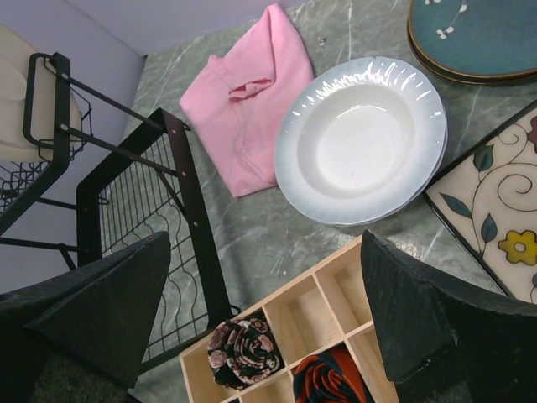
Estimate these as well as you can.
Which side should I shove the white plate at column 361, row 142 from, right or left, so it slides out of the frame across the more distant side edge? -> right
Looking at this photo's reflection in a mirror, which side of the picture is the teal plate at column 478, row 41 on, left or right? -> left
